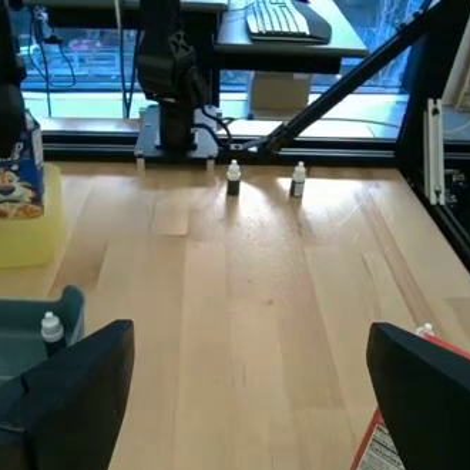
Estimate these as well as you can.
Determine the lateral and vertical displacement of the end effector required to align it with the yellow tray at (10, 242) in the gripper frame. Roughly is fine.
9 inches to the left, 4 inches down
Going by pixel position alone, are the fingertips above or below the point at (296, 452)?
above
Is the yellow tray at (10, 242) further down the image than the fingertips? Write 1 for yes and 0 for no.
0
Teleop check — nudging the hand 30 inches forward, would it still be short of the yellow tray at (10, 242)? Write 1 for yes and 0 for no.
0
